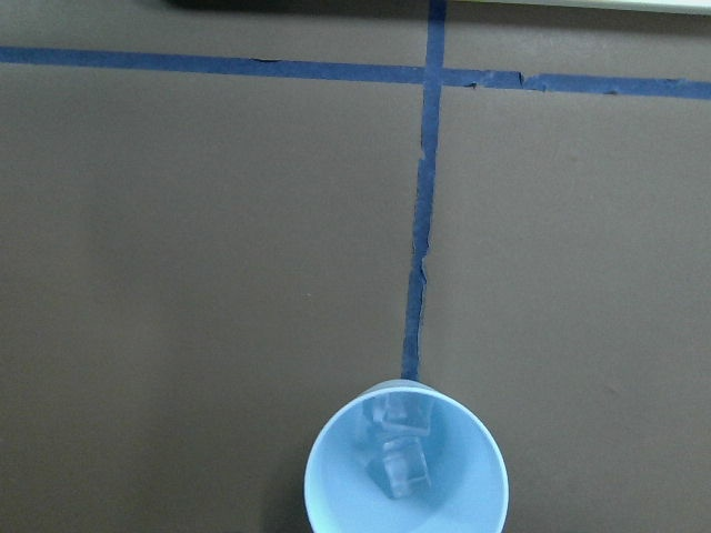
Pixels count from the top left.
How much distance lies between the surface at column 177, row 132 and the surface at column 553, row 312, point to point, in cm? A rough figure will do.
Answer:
23 centimeters
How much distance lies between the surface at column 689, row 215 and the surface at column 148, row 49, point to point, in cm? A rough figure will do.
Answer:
31 centimeters
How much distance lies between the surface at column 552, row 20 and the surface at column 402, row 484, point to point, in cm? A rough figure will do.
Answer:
26 centimeters
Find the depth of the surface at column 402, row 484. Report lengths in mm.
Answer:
265 millimeters
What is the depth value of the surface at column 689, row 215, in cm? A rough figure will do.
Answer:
27 centimeters
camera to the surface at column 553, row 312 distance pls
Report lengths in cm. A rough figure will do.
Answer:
28 centimeters
